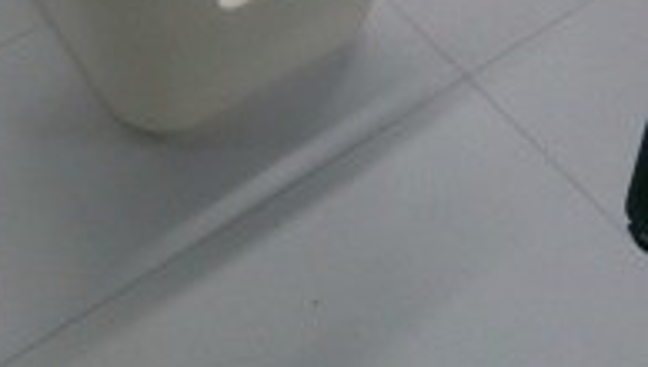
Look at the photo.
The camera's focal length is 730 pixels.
**Guess how far point column 532, row 305 is from the lens. (in mm)**
199 mm

**Tell me the distance from the viewpoint to point column 208, row 18. (in mm)**
163 mm

**Camera distance of point column 425, row 305 in mm?**
196 mm

**Which lies at the greater depth: point column 472, row 18 or point column 195, row 191?**
point column 472, row 18

**From where this photo was taken, how far away is point column 168, row 361 in mm?**
181 mm

**What's the camera depth reading for point column 402, row 211 in mm?**
208 mm

**dist point column 168, row 361 to point column 195, row 191 in mm?**
48 mm

